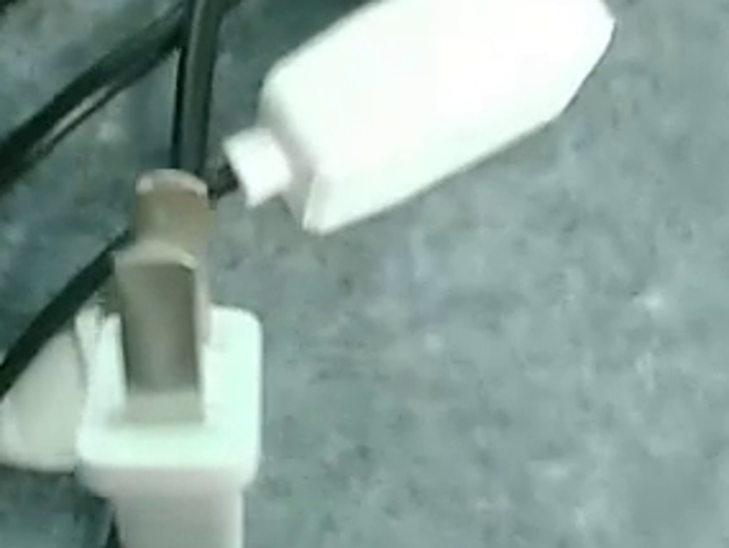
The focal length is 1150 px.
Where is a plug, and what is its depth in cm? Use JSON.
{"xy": [466, 60], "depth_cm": 15.6}
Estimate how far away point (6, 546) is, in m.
0.17
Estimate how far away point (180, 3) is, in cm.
16.9
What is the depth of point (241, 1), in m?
0.18
